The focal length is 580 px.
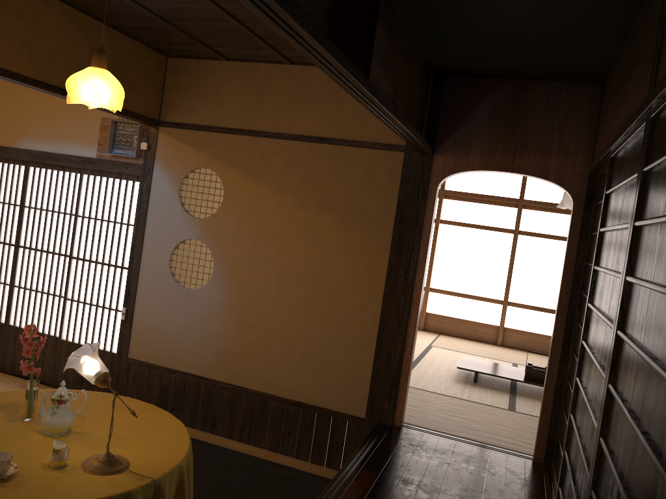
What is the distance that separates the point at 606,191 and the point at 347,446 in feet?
8.65

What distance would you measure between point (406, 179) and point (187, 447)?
238 cm

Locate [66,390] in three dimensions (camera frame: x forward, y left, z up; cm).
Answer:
(272, 126, -75)

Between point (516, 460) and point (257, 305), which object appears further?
point (257, 305)

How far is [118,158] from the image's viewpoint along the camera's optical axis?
16.5 feet

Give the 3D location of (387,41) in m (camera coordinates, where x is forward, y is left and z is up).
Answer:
(2.97, -0.28, 0.99)

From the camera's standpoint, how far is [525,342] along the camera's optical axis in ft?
26.1

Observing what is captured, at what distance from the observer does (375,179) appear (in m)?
4.31

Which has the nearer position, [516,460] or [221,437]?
[516,460]

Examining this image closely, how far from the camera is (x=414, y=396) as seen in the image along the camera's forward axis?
16.5 ft

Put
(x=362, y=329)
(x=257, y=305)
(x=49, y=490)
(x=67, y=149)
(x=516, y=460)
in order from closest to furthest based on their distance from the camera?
1. (x=49, y=490)
2. (x=516, y=460)
3. (x=362, y=329)
4. (x=257, y=305)
5. (x=67, y=149)

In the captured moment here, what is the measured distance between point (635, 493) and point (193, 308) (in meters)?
3.80

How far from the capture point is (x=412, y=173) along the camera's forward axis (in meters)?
4.22

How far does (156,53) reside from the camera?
4755 millimetres

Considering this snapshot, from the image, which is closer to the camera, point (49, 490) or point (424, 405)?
point (49, 490)

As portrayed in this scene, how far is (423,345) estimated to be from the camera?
7273 mm

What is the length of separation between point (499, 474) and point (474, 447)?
41 cm

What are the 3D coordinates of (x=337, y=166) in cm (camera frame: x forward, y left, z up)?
(440, -3, 51)

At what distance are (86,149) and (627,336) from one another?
15.3 feet

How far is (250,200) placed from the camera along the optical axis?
4.63 m

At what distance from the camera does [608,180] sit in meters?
2.92

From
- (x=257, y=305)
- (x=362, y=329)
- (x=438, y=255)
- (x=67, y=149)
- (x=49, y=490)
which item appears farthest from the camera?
(x=438, y=255)

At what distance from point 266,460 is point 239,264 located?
1.52 meters
